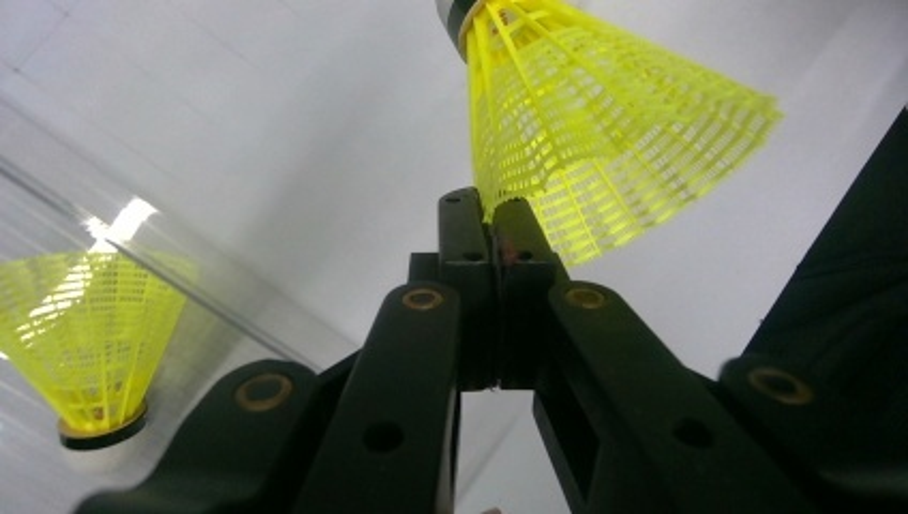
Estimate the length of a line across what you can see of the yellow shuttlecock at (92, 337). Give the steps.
Physical size ~ 7.0 cm
Edge pixels: (92, 253), (92, 448)
Apparent size = 448 - 253 = 195 px
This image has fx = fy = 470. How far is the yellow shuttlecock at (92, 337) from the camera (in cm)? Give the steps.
Depth = focal length * physical size / apparent size = 470 * 7.0 / 195 = 16.9 cm
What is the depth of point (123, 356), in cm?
16.6
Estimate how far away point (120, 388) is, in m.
0.166
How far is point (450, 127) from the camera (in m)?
0.217
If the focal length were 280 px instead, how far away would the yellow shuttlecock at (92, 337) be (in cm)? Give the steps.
Depth = focal length * physical size / apparent size = 280 * 7.0 / 195 = 10.1 cm
